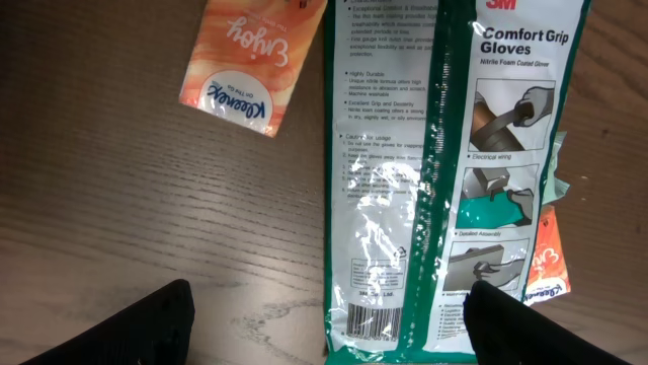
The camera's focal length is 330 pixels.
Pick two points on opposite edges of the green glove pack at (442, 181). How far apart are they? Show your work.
Real size ≈ 13.2 cm
Edge pixels: (328, 181), (545, 182)
Apparent size = √((545 - 328)² + (182 - 181)²) = 217 px
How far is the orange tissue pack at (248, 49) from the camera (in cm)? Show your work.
Real size ≈ 5.0 cm
Edge pixels: (200, 31), (300, 69)
Apparent size = √((300 - 200)² + (69 - 31)²) = 107 px
Distance from the camera = focal length × real size / apparent size = 330 × 5.0 / 107 = 15.4 cm
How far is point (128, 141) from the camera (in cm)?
18.8
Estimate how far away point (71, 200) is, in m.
0.193
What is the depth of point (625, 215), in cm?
26.1
